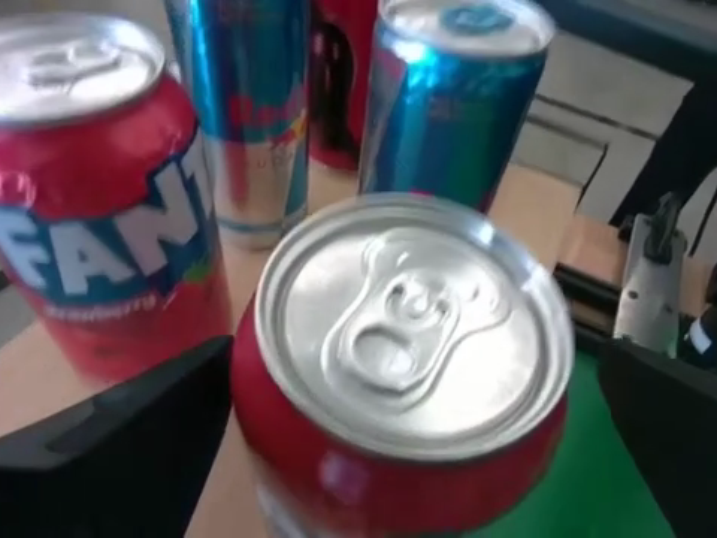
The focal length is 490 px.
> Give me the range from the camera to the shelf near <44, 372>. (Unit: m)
about 0.195 meters
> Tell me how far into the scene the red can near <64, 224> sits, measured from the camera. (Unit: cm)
about 12.0 centimeters
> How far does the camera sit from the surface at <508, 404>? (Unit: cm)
about 8.0 centimeters
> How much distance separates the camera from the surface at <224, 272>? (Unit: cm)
about 18.3 centimeters
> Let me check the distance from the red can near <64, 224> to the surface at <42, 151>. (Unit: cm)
about 1.8 centimeters
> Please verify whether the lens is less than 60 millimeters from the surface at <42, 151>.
no
